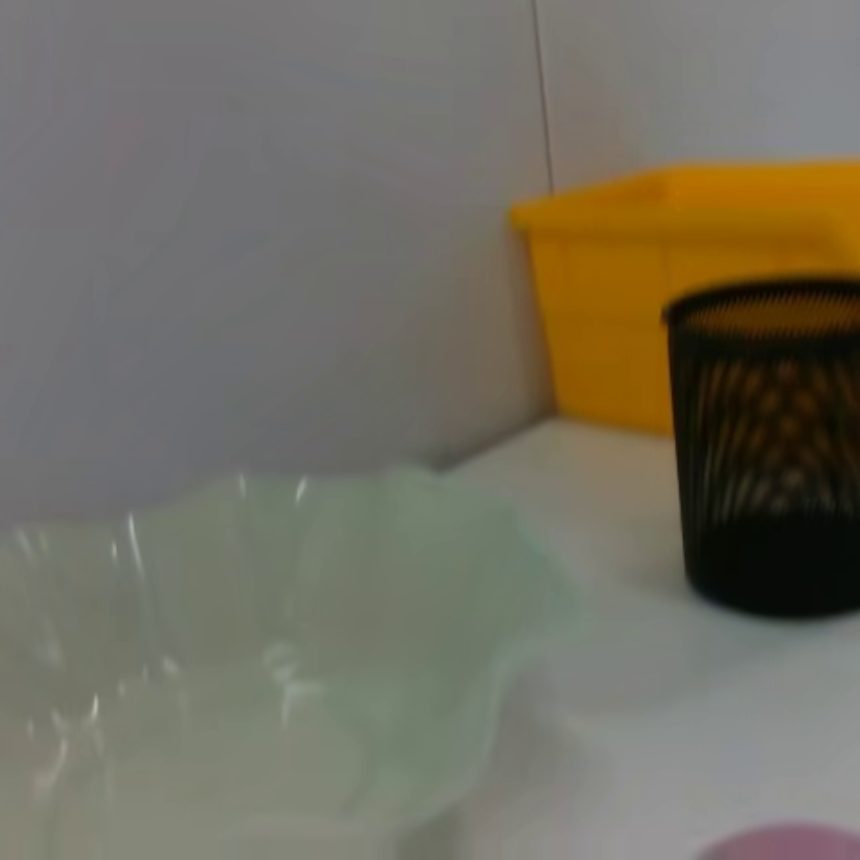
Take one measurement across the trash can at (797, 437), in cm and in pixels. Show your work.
Real size ≈ 12.4 cm
Edge pixels: (785, 281), (812, 615)
Apparent size = √((812 − 785)² + (615 − 281)²) = 335 px
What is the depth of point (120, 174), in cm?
39.8
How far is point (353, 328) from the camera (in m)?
0.492
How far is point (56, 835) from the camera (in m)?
0.309
